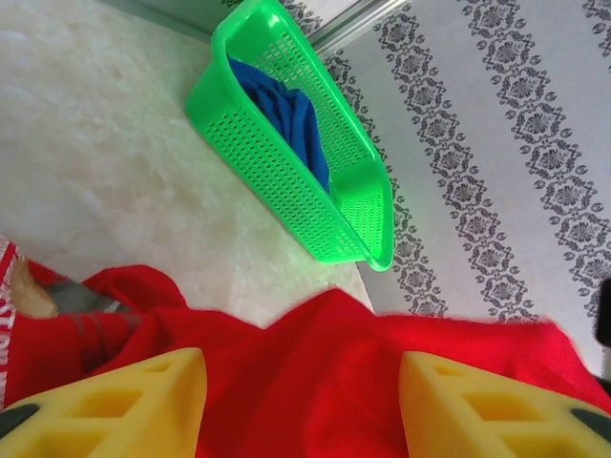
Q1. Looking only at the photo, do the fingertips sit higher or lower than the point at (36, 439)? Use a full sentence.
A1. In the photo, the fingertips appear higher than the point at (36, 439).

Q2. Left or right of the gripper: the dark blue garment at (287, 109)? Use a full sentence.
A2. Relative to the end effector, the dark blue garment at (287, 109) falls on the left.

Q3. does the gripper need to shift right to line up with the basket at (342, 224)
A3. Yes.

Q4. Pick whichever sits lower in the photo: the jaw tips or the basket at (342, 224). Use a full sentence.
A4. In the photo, the jaw tips appear lower than the basket at (342, 224).

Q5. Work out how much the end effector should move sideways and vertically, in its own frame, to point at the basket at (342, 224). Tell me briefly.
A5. Shift 4.9 cm right and 12.0 cm down.

